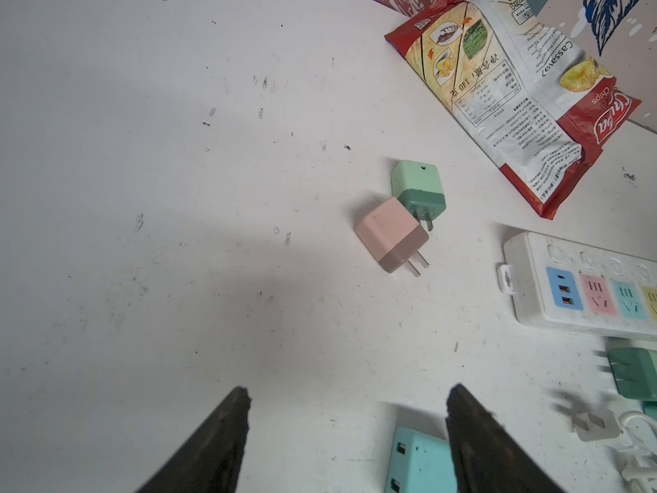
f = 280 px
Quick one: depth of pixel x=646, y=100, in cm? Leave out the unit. 47.4
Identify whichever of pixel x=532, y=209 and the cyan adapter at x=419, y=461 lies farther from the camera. pixel x=532, y=209
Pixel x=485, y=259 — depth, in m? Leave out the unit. 0.261
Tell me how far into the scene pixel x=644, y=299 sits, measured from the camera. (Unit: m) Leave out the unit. 0.255
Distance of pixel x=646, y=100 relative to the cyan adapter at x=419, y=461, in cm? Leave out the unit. 73.2
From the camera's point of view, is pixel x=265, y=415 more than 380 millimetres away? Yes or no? No.
